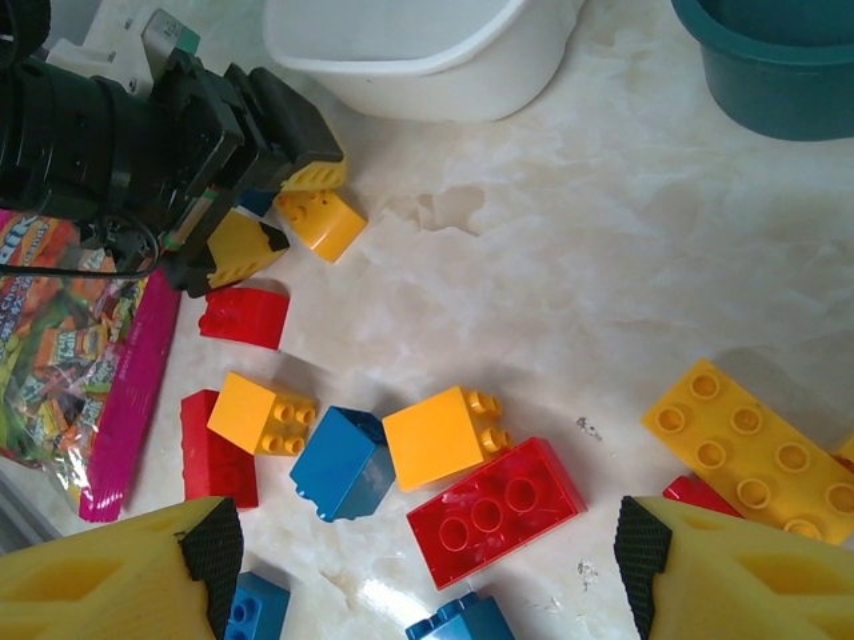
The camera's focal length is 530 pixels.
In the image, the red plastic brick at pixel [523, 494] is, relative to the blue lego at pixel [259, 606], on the right.
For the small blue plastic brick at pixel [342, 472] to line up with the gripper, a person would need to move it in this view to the right.
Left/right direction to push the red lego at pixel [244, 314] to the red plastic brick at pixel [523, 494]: right.
